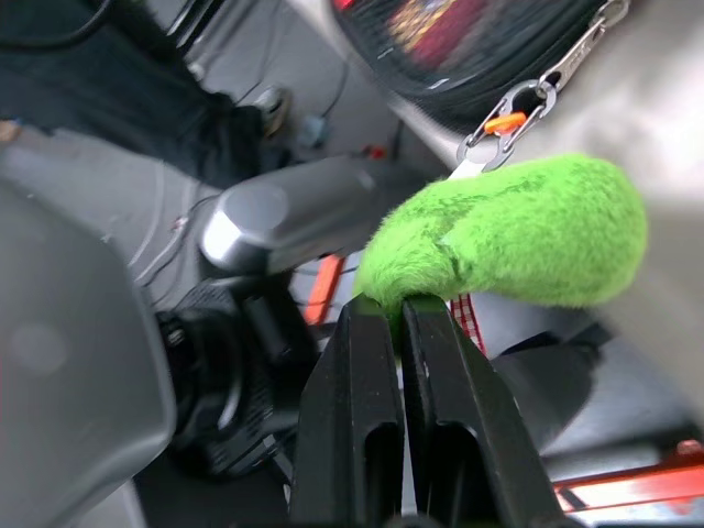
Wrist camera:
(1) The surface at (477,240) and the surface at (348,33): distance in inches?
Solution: The surface at (477,240) and the surface at (348,33) sit about 5.9 inches from each other.
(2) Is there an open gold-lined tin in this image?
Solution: no
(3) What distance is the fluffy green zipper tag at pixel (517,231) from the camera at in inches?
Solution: The distance between the lens and the fluffy green zipper tag at pixel (517,231) is 3.1 inches.
